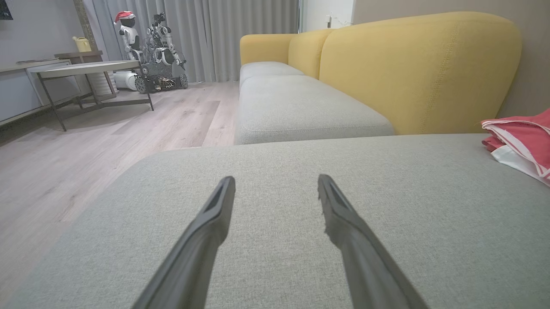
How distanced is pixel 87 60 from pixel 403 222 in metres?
3.188

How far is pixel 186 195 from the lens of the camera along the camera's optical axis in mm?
328

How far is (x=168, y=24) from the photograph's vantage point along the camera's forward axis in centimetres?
309.3

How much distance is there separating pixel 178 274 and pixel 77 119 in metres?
2.624

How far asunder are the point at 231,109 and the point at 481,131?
1857mm

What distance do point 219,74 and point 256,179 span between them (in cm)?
368.3

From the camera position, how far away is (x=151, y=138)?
1.469 metres

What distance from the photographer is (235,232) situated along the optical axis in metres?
0.260

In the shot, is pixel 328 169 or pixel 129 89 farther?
pixel 129 89

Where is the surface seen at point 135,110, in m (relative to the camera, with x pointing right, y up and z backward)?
(-1.431, 0.552, -2.118)

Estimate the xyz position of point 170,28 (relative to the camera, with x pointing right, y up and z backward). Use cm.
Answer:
(-146.7, 190.1, -287.2)

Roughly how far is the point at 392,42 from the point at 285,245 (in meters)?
0.902

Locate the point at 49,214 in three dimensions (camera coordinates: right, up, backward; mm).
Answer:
(-926, -210, -812)

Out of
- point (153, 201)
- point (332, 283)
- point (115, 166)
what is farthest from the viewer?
point (115, 166)

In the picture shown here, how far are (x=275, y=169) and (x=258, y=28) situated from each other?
3.674 m

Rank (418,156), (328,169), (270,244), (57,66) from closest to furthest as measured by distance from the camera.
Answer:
(270,244), (328,169), (418,156), (57,66)

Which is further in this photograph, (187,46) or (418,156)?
(187,46)

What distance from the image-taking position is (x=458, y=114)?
2.159ft

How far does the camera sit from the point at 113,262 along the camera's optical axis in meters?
0.232

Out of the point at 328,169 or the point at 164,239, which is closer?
the point at 164,239

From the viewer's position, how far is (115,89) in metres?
2.778

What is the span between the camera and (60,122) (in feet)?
5.281

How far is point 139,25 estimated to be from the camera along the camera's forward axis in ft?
9.857
